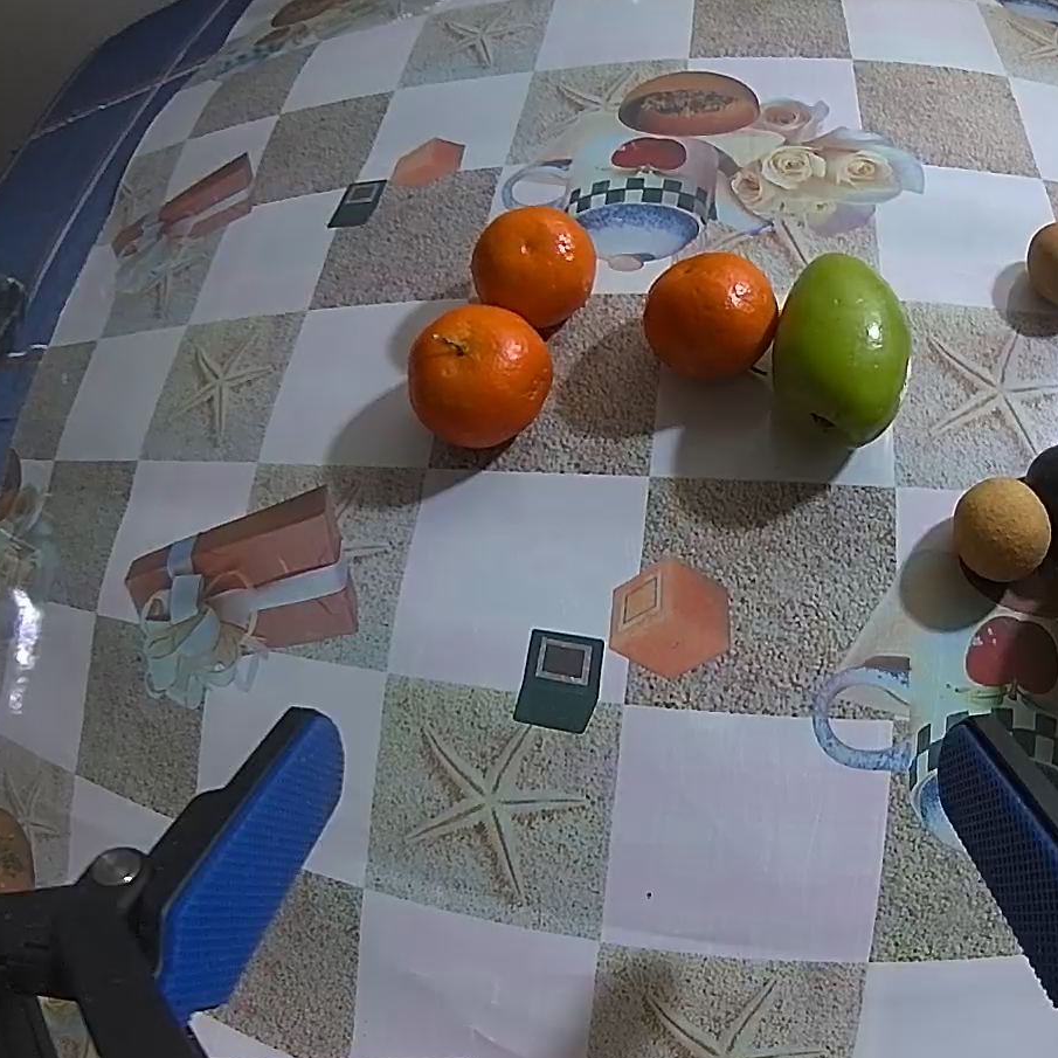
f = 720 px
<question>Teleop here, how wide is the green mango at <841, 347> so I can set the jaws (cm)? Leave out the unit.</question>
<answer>3.3</answer>
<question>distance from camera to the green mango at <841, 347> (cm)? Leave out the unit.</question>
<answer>16.0</answer>
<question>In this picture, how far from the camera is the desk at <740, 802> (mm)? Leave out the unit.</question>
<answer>159</answer>
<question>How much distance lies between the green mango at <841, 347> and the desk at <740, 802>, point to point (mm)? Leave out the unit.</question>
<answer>110</answer>
